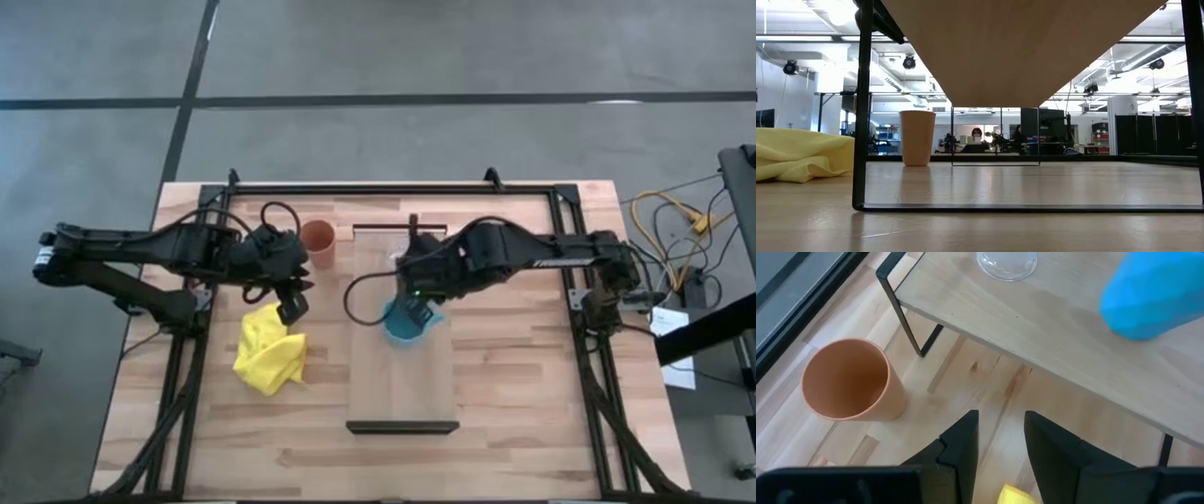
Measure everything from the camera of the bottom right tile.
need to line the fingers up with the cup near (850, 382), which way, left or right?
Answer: Left
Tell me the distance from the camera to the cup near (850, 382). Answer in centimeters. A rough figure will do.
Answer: About 29 centimeters
